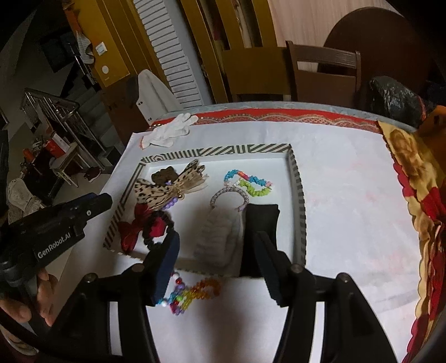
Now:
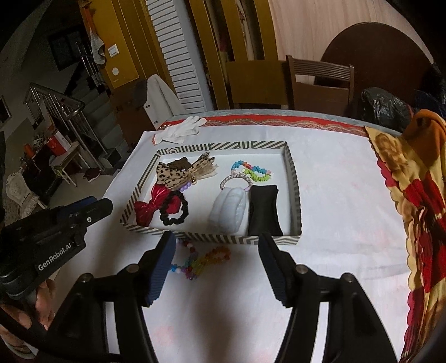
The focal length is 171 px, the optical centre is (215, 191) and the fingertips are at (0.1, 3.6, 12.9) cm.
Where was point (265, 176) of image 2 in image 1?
[264, 189]
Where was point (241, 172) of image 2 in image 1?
[235, 184]
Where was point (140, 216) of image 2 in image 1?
[124, 238]
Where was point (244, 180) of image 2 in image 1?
[239, 195]
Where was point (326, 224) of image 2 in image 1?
[336, 251]
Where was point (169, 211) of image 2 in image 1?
[153, 234]
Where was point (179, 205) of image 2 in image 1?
[163, 227]
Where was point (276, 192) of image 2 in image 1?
[277, 214]
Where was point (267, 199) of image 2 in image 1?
[266, 224]
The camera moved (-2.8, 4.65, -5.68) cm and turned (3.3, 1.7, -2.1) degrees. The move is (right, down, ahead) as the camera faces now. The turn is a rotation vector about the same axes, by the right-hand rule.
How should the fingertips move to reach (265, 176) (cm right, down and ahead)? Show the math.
Match in image 1: (264, 189)
Lens distortion: small
With the camera's turn undone = (264, 189) rotated by (-3.3, -1.7, 2.1) degrees = (258, 201)
Shift in y = 201 - 176 = 25 px
Pixels from centre = 201 - 191 = 10 px
Depth = (focal length * move down - pixels from centre * move ahead) / shift = (171 * 4.65 - 10 * (-5.68)) / 25 = (795.15 - (-56.8)) / 25 = 851.95 / 25 = 34.1 cm
Right of the camera ≈ 10.2 cm
Down from the camera ≈ -3.1 cm
From the fingertips = (right, down, depth) - fingertips = (10.2, -3.1, 34.1) - (0.1, 3.6, 12.9) = (10.1, -6.7, 21.2) cm
Would closing now pinch that exact spot? no
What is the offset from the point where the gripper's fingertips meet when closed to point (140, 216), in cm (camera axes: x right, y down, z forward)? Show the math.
Match in image 1: (124, 238)
Lens distortion: too large to triangulate
Depth by eye ≈ 32.6 cm
Right of the camera ≈ -15.4 cm
Down from the camera ≈ 5.2 cm
From the fingertips = (right, down, depth) - fingertips = (-15.4, 5.2, 32.6) - (0.1, 3.6, 12.9) = (-15.5, 1.6, 19.7) cm
Would closing now pinch that exact spot? no
